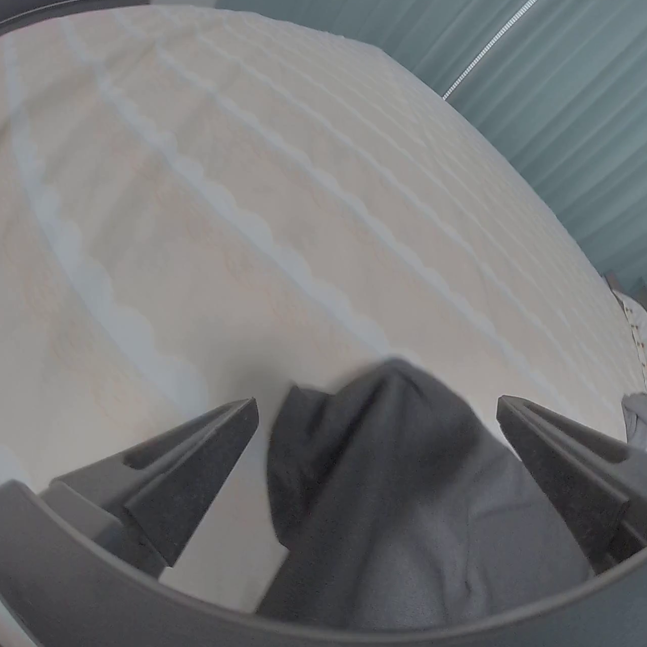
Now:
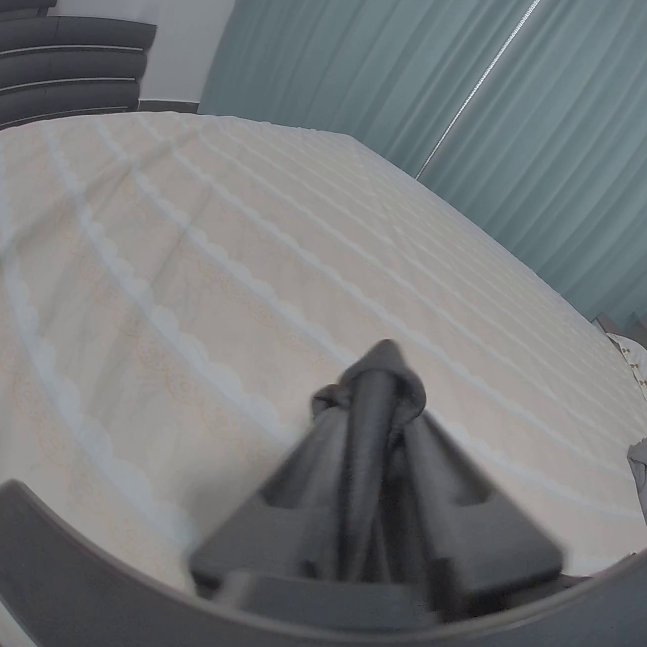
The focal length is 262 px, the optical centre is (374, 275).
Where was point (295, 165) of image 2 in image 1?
[324, 60]
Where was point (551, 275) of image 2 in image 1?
[569, 222]
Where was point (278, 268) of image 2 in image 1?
[311, 139]
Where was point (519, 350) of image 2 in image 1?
[539, 272]
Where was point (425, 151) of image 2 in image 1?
[453, 75]
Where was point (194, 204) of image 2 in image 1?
[222, 76]
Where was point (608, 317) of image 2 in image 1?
[616, 277]
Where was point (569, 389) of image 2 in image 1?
[580, 324]
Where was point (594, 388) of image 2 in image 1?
[600, 332]
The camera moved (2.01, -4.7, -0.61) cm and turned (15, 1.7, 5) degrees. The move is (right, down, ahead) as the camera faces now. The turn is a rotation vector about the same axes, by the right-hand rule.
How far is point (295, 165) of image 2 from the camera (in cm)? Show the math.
In image 1: (324, 60)
Lens distortion: too large to triangulate
Estimated depth: about 44.6 cm
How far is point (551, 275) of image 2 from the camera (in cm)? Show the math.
In image 1: (569, 222)
Lens distortion: too large to triangulate
Estimated depth: about 119.0 cm
